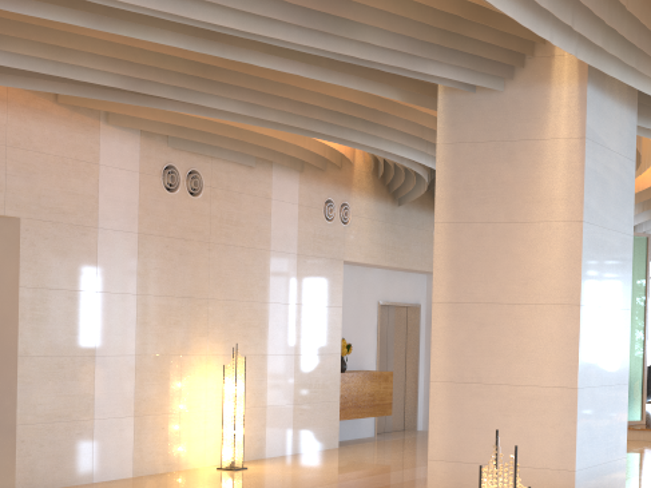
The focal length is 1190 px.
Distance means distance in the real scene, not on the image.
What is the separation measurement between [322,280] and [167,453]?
3724 mm

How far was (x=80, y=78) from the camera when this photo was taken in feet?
31.9

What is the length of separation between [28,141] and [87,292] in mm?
1605

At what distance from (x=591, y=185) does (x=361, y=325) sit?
9384mm

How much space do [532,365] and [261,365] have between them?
6544mm

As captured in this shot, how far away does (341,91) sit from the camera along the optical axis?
11.1 meters

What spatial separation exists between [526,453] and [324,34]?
340 cm

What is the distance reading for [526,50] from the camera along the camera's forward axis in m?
8.99

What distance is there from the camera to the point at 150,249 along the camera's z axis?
13.3 m

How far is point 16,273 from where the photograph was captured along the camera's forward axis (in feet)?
38.5

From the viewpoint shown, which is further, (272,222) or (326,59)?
(272,222)

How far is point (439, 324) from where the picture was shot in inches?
367

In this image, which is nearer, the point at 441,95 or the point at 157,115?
the point at 441,95

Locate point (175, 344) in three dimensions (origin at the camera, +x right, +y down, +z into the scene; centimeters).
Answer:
(-165, 113, 1359)

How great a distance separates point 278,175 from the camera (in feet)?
50.3

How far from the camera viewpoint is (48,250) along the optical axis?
39.5ft

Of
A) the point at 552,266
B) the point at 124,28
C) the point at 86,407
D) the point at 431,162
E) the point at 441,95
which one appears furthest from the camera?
the point at 431,162

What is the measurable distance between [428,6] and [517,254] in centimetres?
198

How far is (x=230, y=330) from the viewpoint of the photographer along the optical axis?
1444 cm

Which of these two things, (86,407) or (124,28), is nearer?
(124,28)

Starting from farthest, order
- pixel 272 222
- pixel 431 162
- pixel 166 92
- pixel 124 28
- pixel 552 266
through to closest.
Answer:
1. pixel 272 222
2. pixel 431 162
3. pixel 166 92
4. pixel 552 266
5. pixel 124 28

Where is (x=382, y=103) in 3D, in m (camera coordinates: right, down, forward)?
(0.56, -1.34, 11.64)

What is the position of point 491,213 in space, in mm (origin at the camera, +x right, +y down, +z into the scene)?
(1275, -243, 9150)
